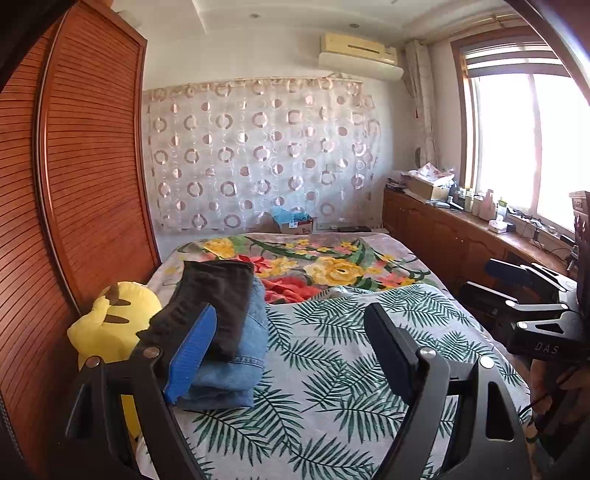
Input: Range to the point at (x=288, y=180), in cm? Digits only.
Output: 202.7
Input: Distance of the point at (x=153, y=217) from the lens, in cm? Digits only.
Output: 196.3
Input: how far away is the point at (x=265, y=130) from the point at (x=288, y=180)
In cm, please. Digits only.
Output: 50.8
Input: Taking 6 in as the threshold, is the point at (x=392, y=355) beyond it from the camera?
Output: No.
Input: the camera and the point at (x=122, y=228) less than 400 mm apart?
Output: No.
